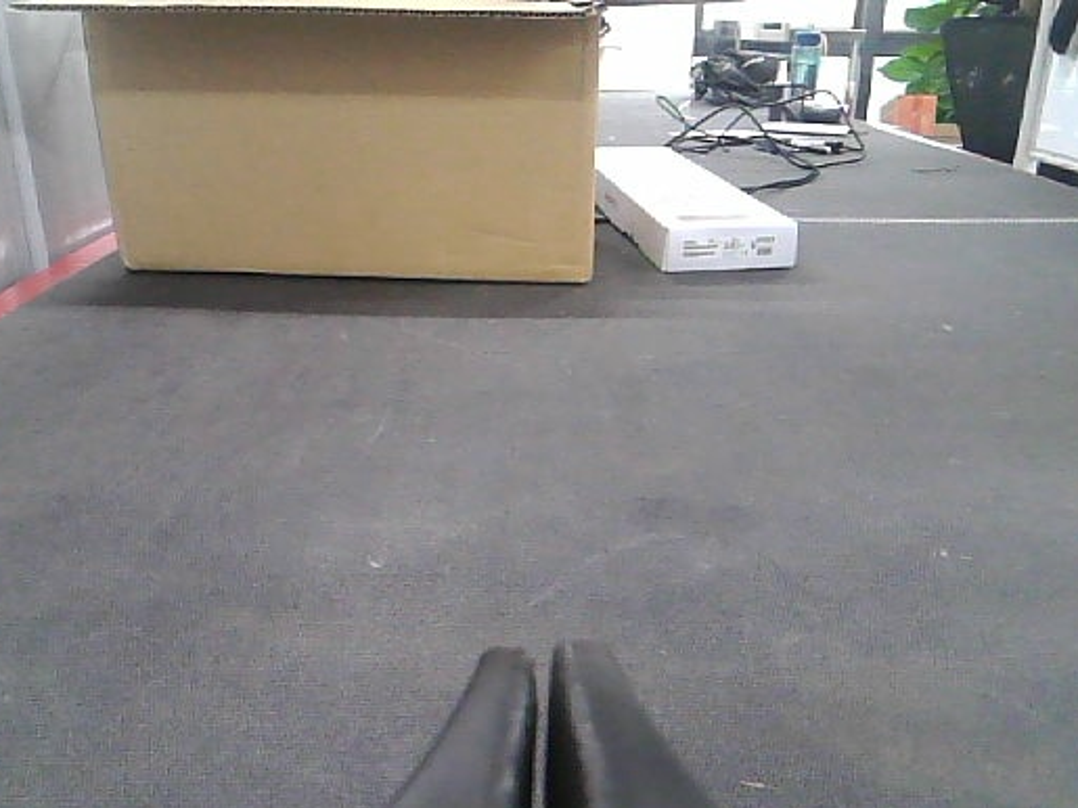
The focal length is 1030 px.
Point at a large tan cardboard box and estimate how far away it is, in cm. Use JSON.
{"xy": [312, 137], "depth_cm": 82.6}
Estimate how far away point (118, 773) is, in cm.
33.9
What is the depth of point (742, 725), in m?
0.363
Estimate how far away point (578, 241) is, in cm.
106.0
